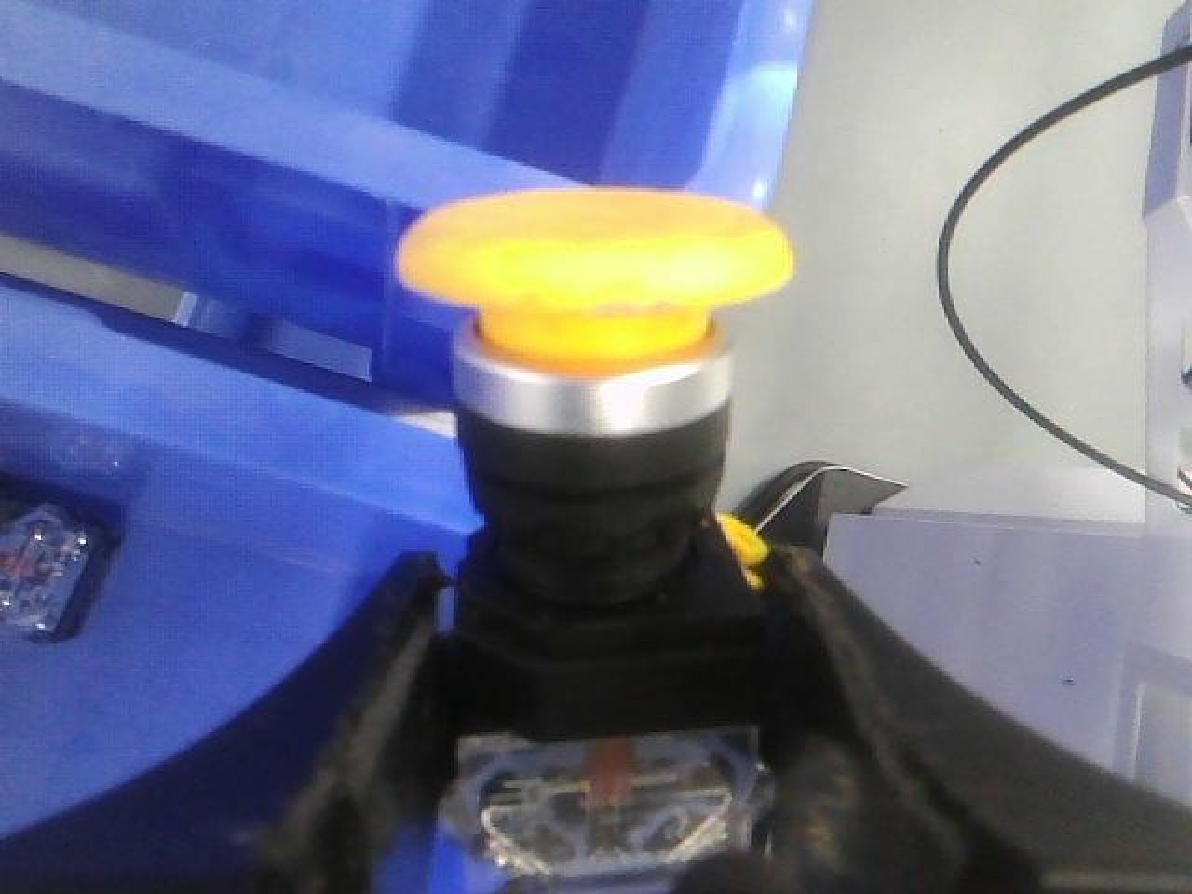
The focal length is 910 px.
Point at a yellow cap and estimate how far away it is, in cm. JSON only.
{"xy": [598, 280], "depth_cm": 8.0}
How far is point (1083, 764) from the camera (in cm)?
7.4
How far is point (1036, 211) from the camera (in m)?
1.23
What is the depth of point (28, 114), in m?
0.16
